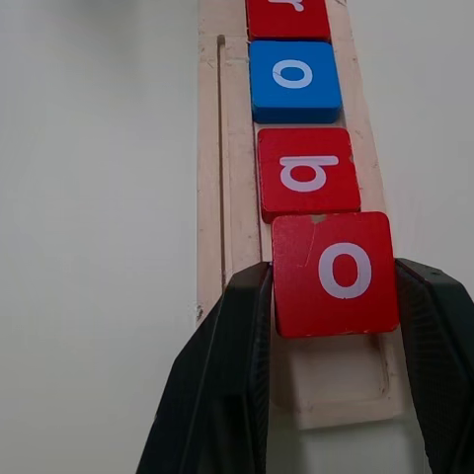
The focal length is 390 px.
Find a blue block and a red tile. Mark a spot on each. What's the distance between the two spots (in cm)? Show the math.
Blue block: pixel (294, 84), depth ~ 13.8 cm
Red tile: pixel (273, 19), depth ~ 15.1 cm
Gap across the image ~ 3.2 cm
Depth gap = 15.1 - 13.8 = 1.3 cm
Straight-line distance = sqrt(gap across the image**2 + depth gap**2) = sqrt(3.2**2 + 1.3**2) = 3.5 cm
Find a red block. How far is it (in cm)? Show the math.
Pixel: (334, 262)
Opposite edges: (274, 278), (394, 270)
Span in pixels = sqrt((394 - 274)**2 + (278 - 270)**2) = 120 px
Real span ~ 3.0 cm
Distance from the camera = focal length * real span / span in pixels = 390 * 3.0 / 120 = 9.8 cm
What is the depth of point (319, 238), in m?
0.098
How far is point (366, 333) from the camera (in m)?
0.092
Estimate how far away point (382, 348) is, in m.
0.110
